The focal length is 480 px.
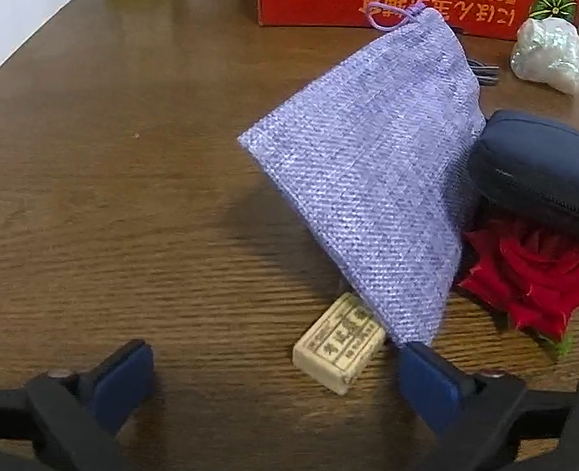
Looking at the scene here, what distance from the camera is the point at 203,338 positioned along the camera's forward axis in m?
0.17

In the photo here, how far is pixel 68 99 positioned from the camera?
29.8 cm

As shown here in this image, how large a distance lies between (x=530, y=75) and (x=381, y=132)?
0.24 meters

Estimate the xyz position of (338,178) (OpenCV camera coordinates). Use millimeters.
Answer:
(16, -18, 155)

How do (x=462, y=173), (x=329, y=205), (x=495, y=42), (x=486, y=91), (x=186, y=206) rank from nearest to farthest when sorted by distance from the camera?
(x=329, y=205), (x=462, y=173), (x=186, y=206), (x=486, y=91), (x=495, y=42)

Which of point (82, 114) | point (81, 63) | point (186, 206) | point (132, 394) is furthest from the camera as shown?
point (81, 63)

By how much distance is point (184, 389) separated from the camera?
15.5 cm

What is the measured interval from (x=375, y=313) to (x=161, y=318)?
7.9 centimetres

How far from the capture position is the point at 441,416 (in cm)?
11.1

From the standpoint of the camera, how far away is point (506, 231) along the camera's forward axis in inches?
6.73

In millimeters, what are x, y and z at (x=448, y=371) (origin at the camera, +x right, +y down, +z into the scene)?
(40, 34, 113)

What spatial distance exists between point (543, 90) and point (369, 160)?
25.6 cm

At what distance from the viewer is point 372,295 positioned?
15.2 centimetres

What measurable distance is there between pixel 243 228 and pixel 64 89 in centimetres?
20.3

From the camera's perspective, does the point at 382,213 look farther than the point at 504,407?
Yes

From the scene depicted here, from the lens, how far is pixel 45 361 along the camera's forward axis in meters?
0.16

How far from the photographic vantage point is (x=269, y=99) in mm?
296

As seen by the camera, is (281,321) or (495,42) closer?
(281,321)

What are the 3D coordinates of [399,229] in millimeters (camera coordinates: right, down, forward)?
(38, -2, 165)

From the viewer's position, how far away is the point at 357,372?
15.3 centimetres

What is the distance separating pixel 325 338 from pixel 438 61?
5.53 inches

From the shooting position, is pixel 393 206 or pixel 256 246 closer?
pixel 393 206

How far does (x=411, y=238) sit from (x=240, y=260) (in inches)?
2.81
